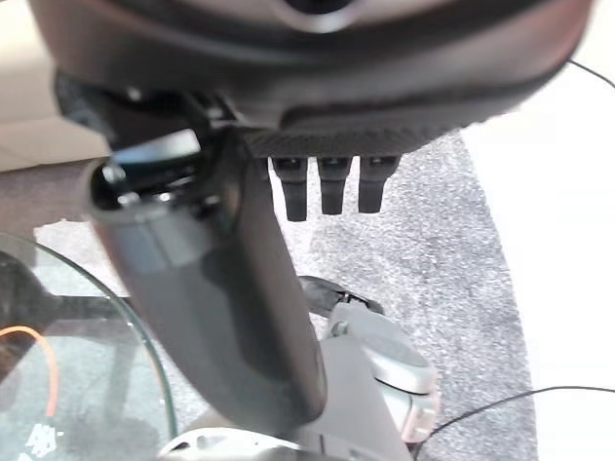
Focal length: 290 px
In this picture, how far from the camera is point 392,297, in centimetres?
56.3
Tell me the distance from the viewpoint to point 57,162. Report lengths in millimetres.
551
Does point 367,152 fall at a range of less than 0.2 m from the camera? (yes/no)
Yes.
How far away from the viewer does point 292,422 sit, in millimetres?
92
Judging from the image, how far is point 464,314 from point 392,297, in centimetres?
13.1
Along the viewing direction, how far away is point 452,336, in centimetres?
53.3
